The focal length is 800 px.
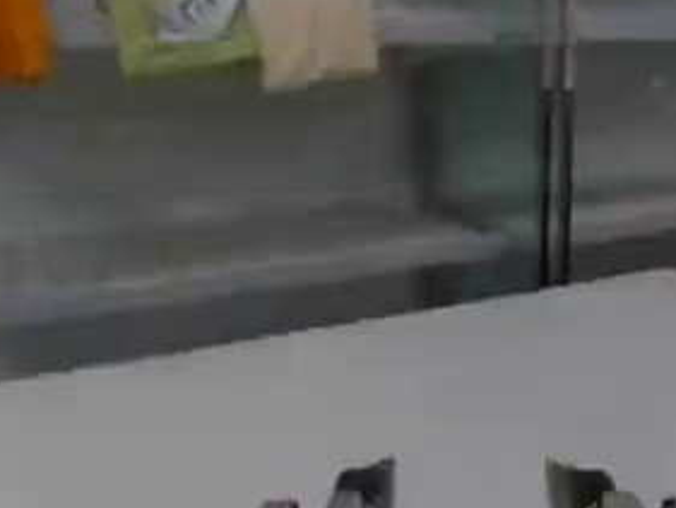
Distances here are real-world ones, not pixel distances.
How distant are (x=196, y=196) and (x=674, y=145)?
3.962 feet

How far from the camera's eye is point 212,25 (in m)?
1.140

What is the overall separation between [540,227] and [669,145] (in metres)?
0.862

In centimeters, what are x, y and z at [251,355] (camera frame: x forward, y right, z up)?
(65.3, -6.8, -8.3)

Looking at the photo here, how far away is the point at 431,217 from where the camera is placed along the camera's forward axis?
1.548m

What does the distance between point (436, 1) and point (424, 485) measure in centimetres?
124.7

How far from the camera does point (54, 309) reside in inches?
43.91

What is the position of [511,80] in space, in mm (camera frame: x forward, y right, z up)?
(1326, 293, 291)

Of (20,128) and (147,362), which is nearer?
(147,362)

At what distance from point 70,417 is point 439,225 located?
1006mm

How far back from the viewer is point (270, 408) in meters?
0.547

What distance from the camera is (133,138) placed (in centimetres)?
149.4

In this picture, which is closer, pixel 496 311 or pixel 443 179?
pixel 496 311

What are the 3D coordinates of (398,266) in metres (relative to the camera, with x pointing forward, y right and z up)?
(1.296, 0.101, -0.021)

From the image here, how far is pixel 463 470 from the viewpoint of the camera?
0.440m

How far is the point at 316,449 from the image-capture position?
0.480 metres

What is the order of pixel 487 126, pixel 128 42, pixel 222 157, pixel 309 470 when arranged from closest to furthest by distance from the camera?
pixel 309 470 < pixel 128 42 < pixel 487 126 < pixel 222 157

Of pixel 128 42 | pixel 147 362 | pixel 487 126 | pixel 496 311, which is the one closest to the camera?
pixel 147 362

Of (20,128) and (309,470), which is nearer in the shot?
(309,470)

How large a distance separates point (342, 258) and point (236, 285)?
17.0 cm

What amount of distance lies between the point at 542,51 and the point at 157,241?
70.7 centimetres

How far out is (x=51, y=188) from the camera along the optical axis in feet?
4.800

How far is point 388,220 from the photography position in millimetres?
1515
